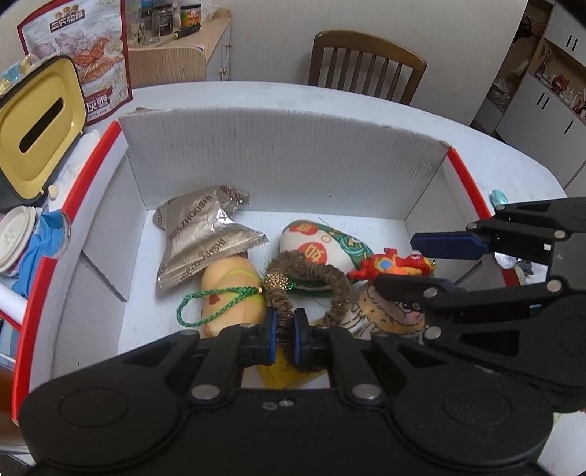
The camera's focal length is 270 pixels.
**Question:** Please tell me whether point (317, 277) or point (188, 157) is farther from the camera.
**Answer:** Point (188, 157)

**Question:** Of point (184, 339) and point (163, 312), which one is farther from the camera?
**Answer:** Point (163, 312)

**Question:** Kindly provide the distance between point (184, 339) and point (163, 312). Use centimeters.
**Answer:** 12.3 cm

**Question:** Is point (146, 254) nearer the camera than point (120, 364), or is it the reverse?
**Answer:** Point (120, 364)

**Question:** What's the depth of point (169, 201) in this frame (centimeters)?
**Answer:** 21.1 cm

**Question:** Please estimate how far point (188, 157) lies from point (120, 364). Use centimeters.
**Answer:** 17.6 cm

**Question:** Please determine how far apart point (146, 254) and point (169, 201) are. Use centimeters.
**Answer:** 5.3 cm

